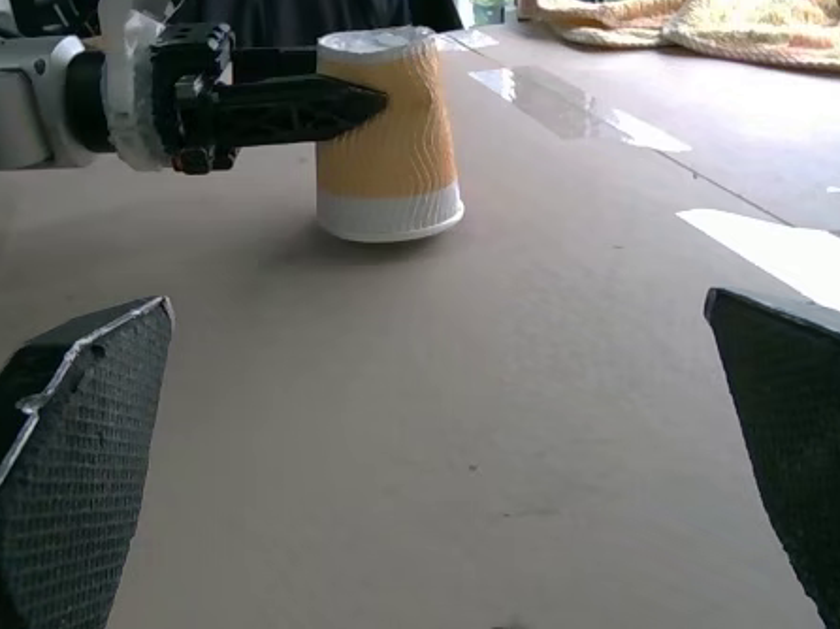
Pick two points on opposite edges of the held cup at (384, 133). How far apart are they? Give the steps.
True span ≈ 10.3 cm
Endpoints: (376, 29), (393, 241)
Span in the image = √((393 − 376)² + (241 − 29)²) = 213 px
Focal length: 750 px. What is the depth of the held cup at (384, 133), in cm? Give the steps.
Distance from the camera = focal length × true span / span in the image = 750 × 10.3 / 213 = 36.3 cm
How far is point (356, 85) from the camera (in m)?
0.344
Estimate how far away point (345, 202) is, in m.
0.369
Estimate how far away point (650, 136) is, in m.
0.473
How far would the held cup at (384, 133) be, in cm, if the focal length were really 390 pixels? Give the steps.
Distance from the camera = focal length × true span / span in the image = 390 × 10.3 / 213 = 18.9 cm
